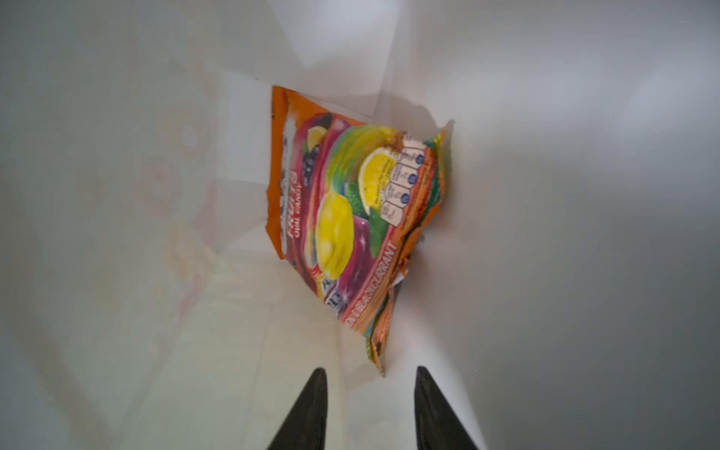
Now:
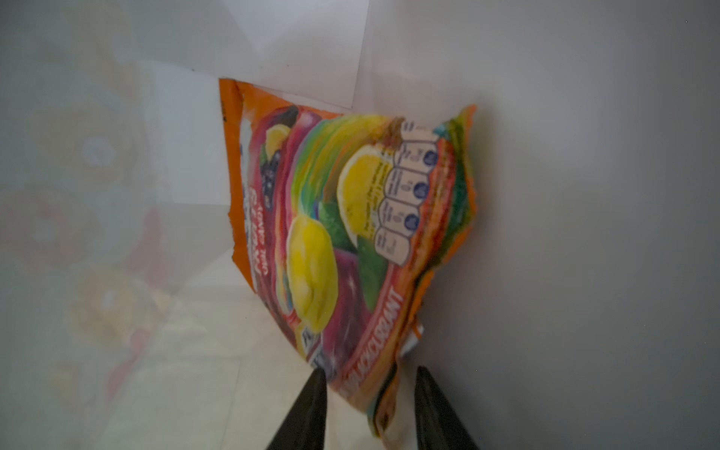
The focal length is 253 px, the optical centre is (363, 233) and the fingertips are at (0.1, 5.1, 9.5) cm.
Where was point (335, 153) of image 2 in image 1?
[359, 150]
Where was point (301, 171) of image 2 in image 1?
[334, 161]
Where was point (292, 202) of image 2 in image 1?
[325, 182]
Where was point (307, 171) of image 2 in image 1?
[338, 161]
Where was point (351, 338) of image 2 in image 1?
[359, 279]
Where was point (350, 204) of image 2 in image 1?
[367, 186]
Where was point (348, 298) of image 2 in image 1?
[359, 251]
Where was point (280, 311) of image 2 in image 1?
[306, 265]
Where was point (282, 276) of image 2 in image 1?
[311, 238]
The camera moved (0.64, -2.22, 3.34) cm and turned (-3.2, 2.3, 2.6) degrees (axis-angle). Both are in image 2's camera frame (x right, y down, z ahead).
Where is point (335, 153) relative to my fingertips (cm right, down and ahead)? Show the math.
Match in image 1: (359, 150)
Lens distortion: small, but non-square pixels can throw off triangulation
Depth by eye ≈ 8.5 cm
Right of the camera ≈ -0.9 cm
Down from the camera ≈ -2.5 cm
From the fingertips = (right, down, depth) - fingertips = (-0.9, -2.5, 8.5) - (0.1, 5.1, 9.5) = (-1.0, -7.6, -1.0) cm
Between the fingers? no
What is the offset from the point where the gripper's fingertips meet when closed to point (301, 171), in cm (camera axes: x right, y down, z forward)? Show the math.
Match in image 1: (334, 161)
Lens distortion: small, but non-square pixels can throw off triangulation
Depth by eye ≈ 9.8 cm
Right of the camera ≈ -2.4 cm
Down from the camera ≈ -2.2 cm
From the fingertips = (right, down, depth) - fingertips = (-2.4, -2.2, 9.8) - (0.1, 5.1, 9.5) = (-2.5, -7.3, 0.3) cm
Between the fingers? no
